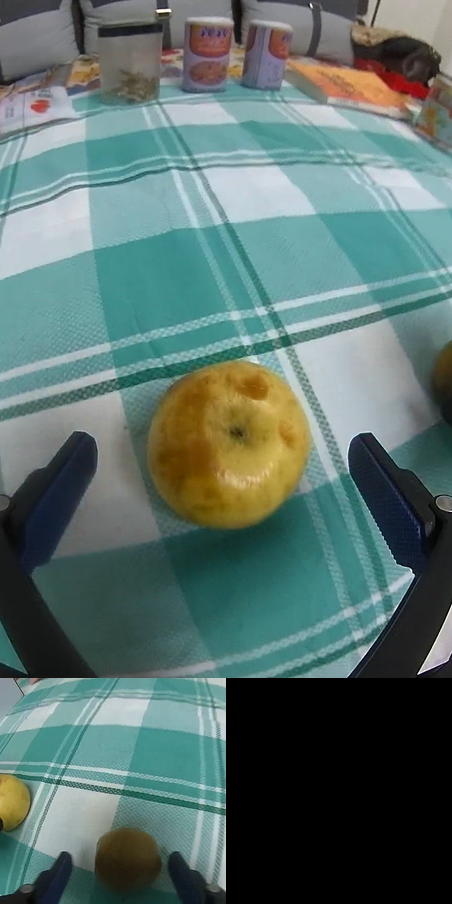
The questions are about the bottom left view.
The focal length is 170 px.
How far is the smaller brown-green round fruit at (127, 865) from where the picture was taken?
1. 9.9 centimeters
2. 51.3 centimeters
3. 29.7 centimeters
4. 17.2 centimeters

1

What's the smaller brown-green round fruit at (127, 865)'s width?
1. 19.2 centimeters
2. 4.4 centimeters
3. 9.2 centimeters
4. 2.1 centimeters

2

